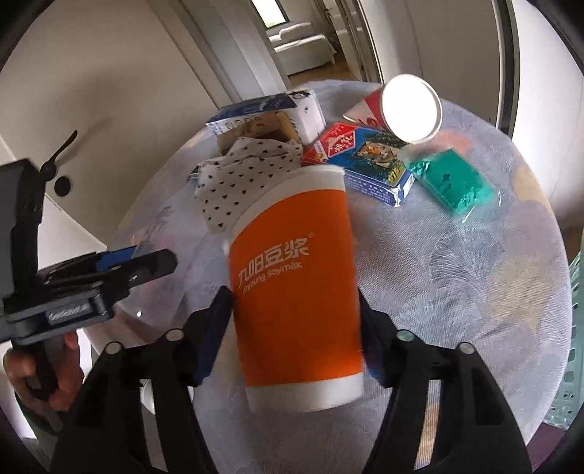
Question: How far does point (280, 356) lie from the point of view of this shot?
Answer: about 81 mm

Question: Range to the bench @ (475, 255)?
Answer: about 101 mm

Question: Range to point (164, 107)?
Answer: about 630 mm

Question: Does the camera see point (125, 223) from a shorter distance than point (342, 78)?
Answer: yes

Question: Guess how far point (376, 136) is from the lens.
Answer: about 158 mm

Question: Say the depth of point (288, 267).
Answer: about 93 mm

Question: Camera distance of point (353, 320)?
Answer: about 86 mm

